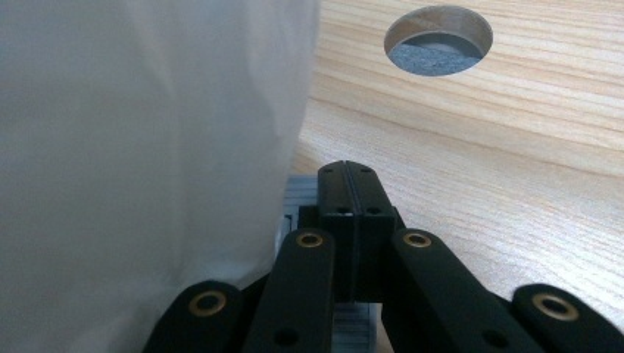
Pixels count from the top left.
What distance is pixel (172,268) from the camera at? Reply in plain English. Its depth is about 116 mm.
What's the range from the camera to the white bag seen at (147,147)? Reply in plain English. Approximately 136 mm.
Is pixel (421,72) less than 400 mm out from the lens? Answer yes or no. Yes
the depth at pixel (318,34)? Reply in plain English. It's about 181 mm away.
